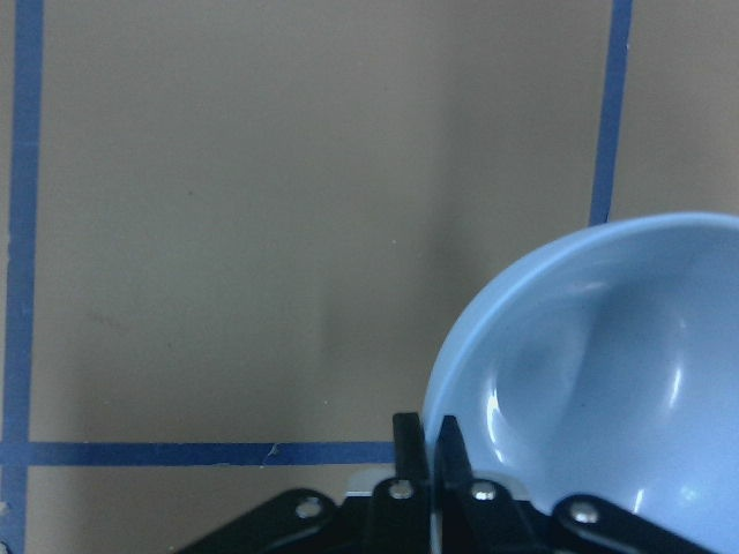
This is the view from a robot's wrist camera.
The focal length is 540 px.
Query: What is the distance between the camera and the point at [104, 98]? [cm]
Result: The camera depth at the point at [104, 98] is 21.3 centimetres.
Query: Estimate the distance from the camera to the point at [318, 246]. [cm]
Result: The distance from the camera to the point at [318, 246] is 23.2 centimetres.
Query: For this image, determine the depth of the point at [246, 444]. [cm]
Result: The distance from the camera to the point at [246, 444] is 23.4 centimetres.
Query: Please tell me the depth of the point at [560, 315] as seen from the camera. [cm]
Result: From the viewpoint of this photo, the point at [560, 315] is 20.9 centimetres away.
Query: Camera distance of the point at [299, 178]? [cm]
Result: The estimated depth of the point at [299, 178] from the camera is 22.8 centimetres.
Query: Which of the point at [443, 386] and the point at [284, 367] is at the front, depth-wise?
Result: For the point at [443, 386] versus the point at [284, 367], closer to the camera is the point at [443, 386].
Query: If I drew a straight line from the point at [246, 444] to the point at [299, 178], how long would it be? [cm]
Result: Measured point to point, the point at [246, 444] and the point at [299, 178] are 11.8 centimetres apart.
